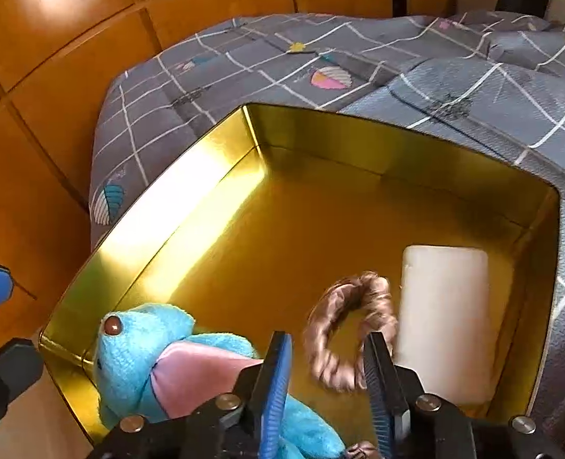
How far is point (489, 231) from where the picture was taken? 20.0cm or so.
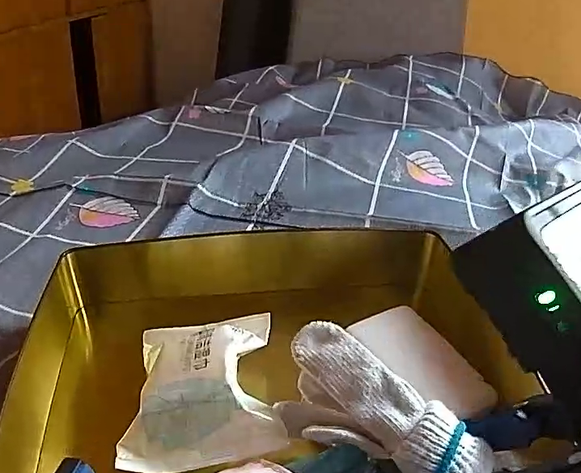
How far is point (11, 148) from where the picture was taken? 66.6cm or so.
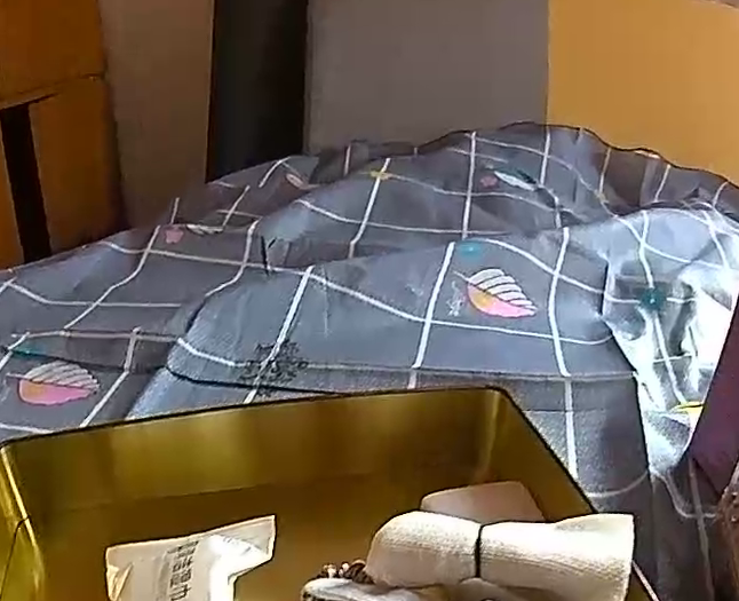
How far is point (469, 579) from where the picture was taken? 25.5cm or so.
